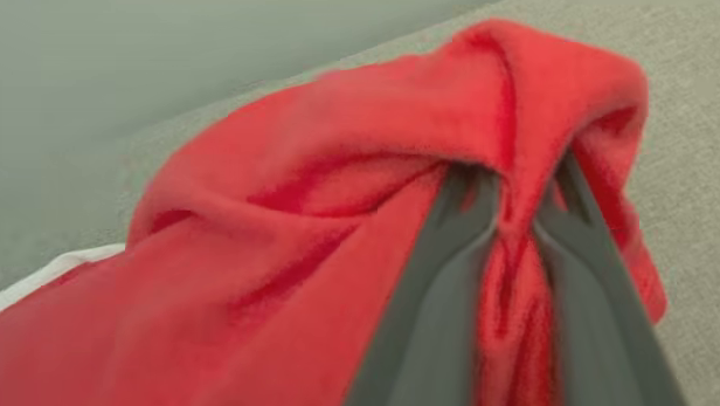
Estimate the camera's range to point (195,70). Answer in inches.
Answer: 26.3 inches
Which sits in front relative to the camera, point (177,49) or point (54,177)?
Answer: point (54,177)
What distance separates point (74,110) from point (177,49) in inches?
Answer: 5.1 inches
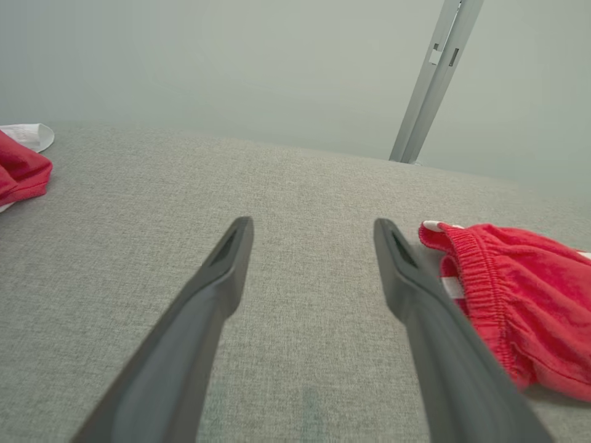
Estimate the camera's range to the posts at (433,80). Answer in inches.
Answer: 24.6 inches
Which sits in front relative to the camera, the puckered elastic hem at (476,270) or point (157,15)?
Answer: the puckered elastic hem at (476,270)
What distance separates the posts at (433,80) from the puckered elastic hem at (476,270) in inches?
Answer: 22.6 inches
